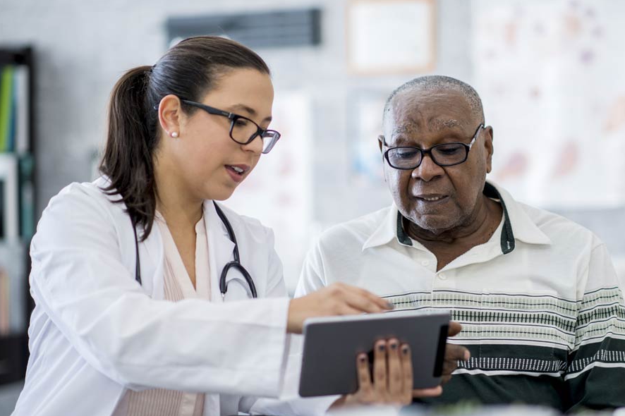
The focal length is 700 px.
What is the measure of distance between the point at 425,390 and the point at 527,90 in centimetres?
236

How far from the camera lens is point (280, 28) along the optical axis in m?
3.55

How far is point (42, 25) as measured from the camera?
382 centimetres

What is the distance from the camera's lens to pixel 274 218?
141 inches

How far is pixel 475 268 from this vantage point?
5.69ft

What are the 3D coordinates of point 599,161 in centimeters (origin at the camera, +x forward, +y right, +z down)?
(324, 133, -21)

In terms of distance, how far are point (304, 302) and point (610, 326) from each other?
0.85 m

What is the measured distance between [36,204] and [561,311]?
3.00 meters

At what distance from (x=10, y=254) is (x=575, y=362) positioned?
3059 mm

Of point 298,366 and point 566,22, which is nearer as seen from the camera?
point 298,366

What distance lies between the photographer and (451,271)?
1.74m

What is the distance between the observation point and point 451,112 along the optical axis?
169 cm

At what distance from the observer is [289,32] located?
3544 mm

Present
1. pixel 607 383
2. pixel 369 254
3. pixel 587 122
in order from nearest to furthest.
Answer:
pixel 607 383, pixel 369 254, pixel 587 122

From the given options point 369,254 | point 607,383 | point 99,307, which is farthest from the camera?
point 369,254

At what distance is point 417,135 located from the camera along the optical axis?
1691 mm

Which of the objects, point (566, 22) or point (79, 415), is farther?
point (566, 22)

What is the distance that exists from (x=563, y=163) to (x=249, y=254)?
83.9 inches

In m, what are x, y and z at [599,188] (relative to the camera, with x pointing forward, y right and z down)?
(3.25, 1.33, -0.09)

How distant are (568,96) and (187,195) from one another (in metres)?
2.30

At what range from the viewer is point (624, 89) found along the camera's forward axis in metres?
3.21

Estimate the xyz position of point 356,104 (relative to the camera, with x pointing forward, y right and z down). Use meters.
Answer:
(3.51, 0.22, -0.52)
